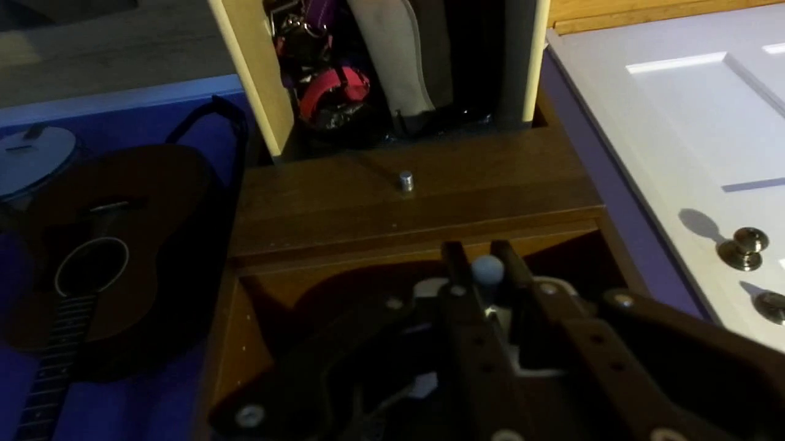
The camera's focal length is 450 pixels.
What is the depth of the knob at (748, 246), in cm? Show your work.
Physical size ≈ 8.1 cm
Opposite edges: (730, 265), (763, 232)
Size in the image = √((763 − 730)² + (265 − 232)²) = 47 px
Depth = focal length × physical size ÷ size in the image = 450 × 8.1 ÷ 47 = 77.6 cm
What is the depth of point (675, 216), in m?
0.90
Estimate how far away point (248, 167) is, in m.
0.53
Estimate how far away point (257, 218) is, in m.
0.45
